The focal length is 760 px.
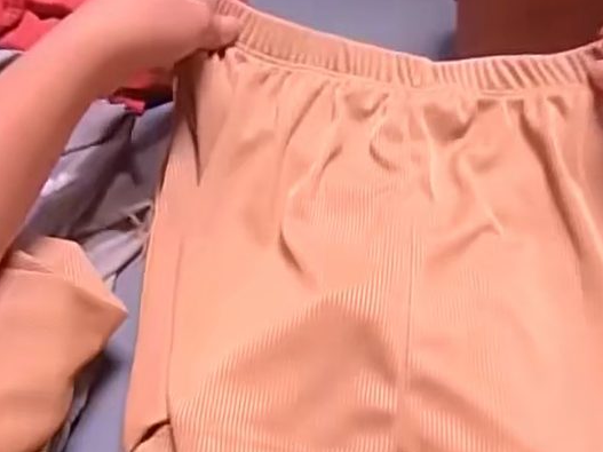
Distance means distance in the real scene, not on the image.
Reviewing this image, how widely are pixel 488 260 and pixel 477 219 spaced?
0.02m

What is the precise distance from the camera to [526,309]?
0.35m

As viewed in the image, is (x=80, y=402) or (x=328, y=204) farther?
(x=328, y=204)

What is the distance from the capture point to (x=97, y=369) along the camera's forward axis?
1.164ft

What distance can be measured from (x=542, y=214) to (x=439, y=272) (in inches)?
3.18

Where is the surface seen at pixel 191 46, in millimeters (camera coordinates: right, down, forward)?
(-55, -89, 384)

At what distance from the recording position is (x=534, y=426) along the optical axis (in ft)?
1.03

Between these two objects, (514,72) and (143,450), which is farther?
(514,72)

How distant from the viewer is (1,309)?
12.06 inches

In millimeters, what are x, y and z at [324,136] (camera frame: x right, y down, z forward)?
(11, -46, 405)

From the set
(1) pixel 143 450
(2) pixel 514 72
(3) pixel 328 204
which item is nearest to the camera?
(1) pixel 143 450

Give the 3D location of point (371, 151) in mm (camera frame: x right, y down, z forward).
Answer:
(35, -38, 407)

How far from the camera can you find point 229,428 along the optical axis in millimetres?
299

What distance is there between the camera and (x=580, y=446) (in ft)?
1.04

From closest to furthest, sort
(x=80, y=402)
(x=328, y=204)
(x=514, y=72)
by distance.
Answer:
(x=80, y=402) → (x=328, y=204) → (x=514, y=72)

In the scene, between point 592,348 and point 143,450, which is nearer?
point 143,450

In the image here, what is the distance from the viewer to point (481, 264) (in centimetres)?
36.4

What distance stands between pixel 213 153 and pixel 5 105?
0.389 feet

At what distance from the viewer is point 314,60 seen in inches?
17.09

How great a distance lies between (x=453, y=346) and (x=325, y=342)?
2.16 inches

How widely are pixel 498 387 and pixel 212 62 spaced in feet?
0.74

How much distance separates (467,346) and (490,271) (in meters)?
0.05

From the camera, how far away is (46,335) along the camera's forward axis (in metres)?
0.31
